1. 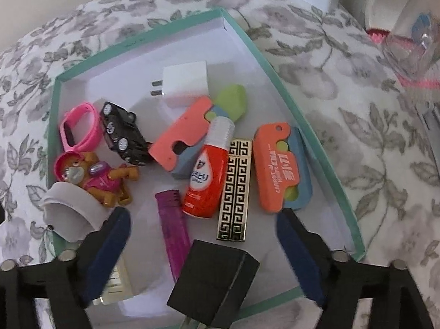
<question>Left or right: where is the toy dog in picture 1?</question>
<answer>left</answer>
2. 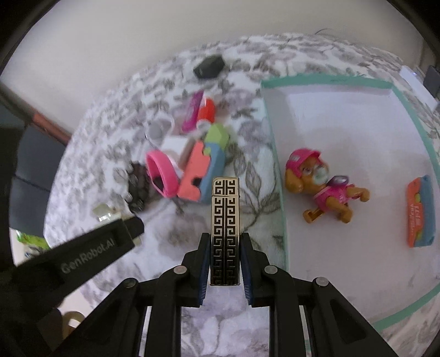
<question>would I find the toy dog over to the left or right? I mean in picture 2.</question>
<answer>right</answer>
